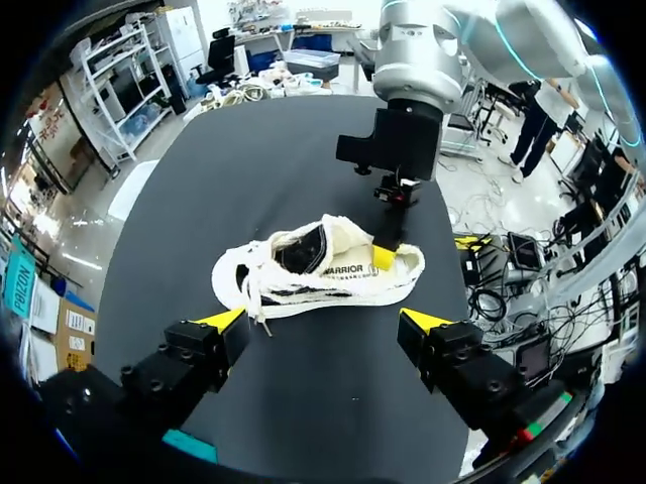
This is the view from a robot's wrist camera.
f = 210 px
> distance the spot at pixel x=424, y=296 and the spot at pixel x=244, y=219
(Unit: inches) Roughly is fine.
12
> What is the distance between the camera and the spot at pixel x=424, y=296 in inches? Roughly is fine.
10
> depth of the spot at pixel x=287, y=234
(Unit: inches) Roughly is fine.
8
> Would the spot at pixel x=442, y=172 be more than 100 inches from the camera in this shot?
No.
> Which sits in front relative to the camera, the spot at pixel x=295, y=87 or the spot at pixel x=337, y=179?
spot at pixel x=337, y=179
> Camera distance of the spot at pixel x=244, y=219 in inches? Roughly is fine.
13
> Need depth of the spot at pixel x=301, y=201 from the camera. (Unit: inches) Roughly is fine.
14
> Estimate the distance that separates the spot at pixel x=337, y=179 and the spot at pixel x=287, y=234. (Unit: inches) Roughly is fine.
7
